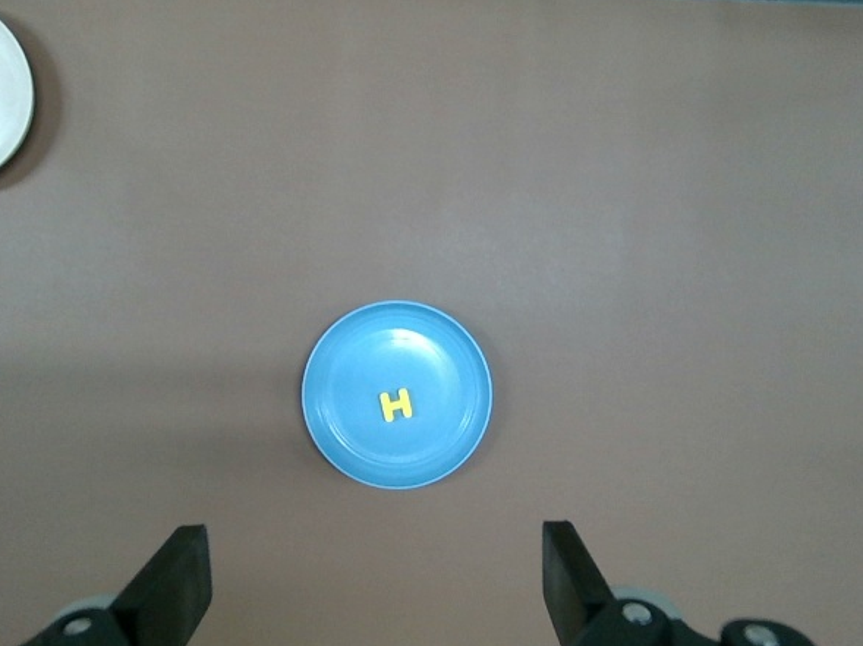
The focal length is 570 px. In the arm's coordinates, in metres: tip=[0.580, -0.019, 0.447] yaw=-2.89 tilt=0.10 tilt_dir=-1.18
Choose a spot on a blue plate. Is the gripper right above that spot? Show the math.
Blue plate: pixel (397, 388)
Going straight down, the gripper lands at: (407, 373)
Error right in the image: about -0.010 m
Error up in the image: about -0.016 m
Image right, in the arm's axes = (cos(yaw), sin(yaw)) = (cos(-2.89), sin(-2.89)) = (-0.969, -0.249)
Image up, in the arm's axes = (-sin(yaw), cos(yaw)) = (0.249, -0.969)
Move = error right * image right + error up * image up = -0.010 * (-0.969, -0.249) + (-0.016) * (0.249, -0.969) = (0.006, 0.018) m
New position = tip + move = (0.580, -0.019) + (0.006, 0.018) = (0.586, -0.001) m
Distance to move = sqrt(0.006^2 + 0.018^2) = 0.019 m
Lined up (within 0.02 m)? 0.019 < 0.02, so yes
